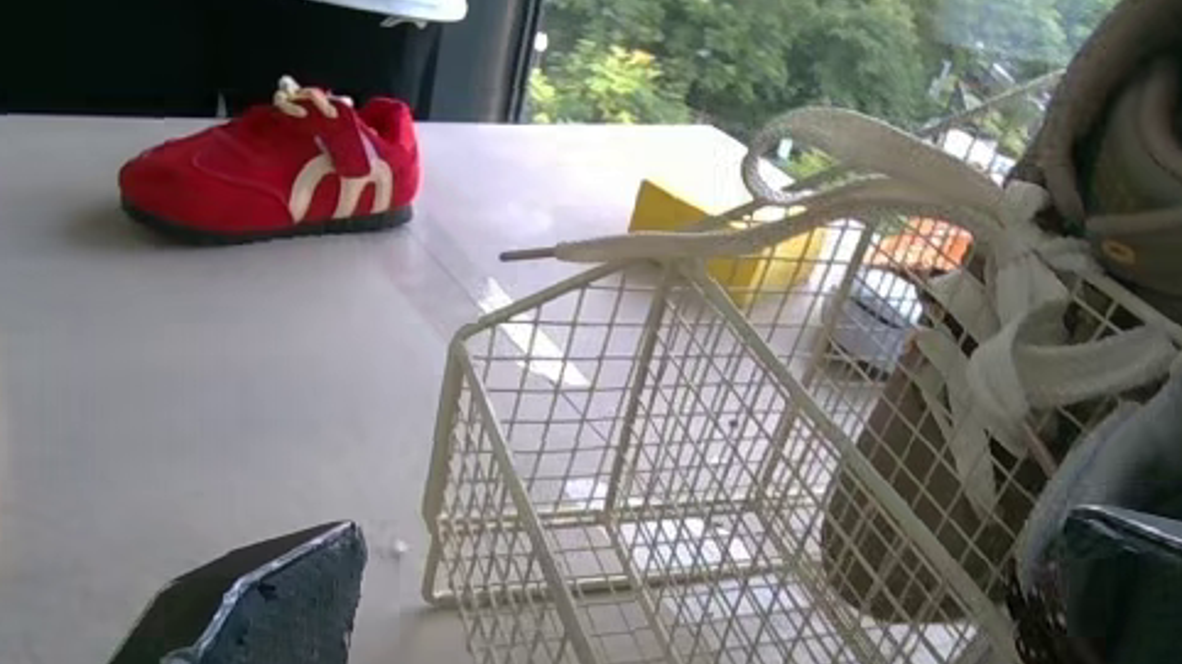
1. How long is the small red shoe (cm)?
15.0
